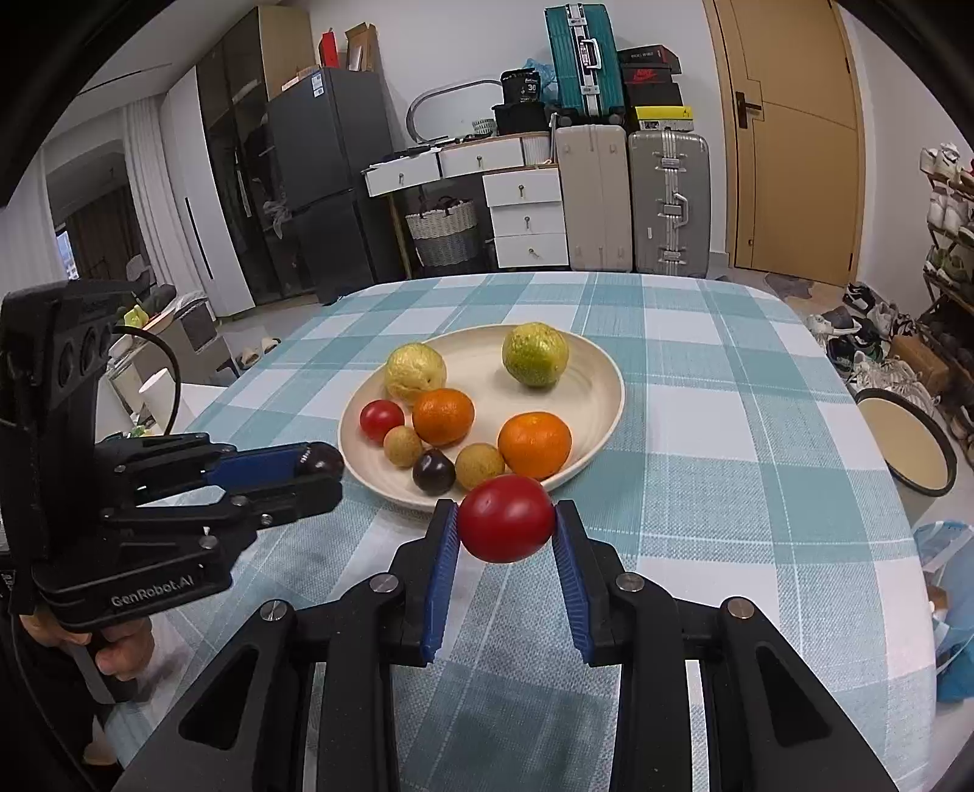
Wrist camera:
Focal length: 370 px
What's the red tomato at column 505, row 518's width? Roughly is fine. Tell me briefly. Edge to edge, the red tomato at column 505, row 518 spans 3 cm.
